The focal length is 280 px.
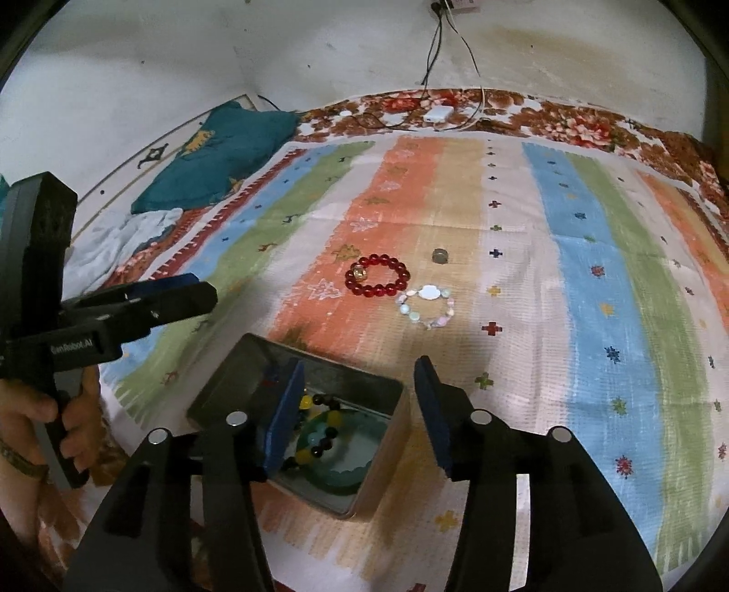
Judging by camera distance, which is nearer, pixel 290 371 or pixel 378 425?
pixel 290 371

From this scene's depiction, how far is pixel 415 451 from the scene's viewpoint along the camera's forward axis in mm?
185

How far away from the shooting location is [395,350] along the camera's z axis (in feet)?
0.83

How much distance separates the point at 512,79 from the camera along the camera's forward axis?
25.29 inches

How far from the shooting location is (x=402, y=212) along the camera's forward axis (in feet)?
1.35

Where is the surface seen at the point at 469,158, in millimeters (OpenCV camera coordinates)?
(222, -293, 507)

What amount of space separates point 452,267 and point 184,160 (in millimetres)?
882

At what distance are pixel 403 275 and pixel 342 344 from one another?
10.7 cm

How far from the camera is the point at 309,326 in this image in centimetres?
29.4

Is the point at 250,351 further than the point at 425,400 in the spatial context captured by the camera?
Yes

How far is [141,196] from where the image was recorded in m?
0.65

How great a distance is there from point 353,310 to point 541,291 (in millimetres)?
208

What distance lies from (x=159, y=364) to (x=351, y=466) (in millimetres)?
286

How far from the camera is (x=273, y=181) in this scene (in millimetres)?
635

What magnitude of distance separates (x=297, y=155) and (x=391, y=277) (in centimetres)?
63.2

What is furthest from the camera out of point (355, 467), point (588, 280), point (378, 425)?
point (588, 280)

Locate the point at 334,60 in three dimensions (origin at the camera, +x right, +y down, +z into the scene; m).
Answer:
(-0.116, -0.946, 0.813)

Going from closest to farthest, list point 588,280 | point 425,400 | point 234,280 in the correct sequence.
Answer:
1. point 425,400
2. point 588,280
3. point 234,280

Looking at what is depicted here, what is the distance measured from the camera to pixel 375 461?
0.13 m

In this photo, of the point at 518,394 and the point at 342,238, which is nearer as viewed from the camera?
the point at 518,394

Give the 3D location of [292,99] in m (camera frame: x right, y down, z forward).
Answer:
(-0.323, -0.901, 1.010)

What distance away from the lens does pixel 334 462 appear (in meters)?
0.19

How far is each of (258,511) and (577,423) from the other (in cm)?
26.6
